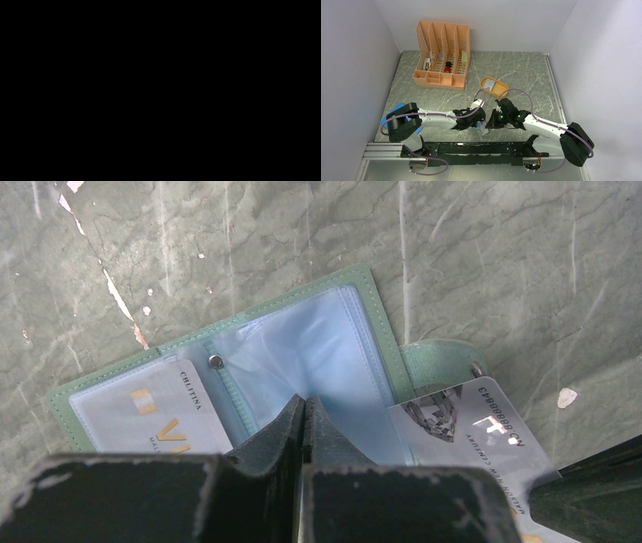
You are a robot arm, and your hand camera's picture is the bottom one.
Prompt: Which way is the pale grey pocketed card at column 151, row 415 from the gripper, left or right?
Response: left

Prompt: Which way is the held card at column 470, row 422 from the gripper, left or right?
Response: right

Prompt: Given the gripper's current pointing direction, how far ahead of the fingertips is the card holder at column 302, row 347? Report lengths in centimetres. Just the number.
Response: 2.0

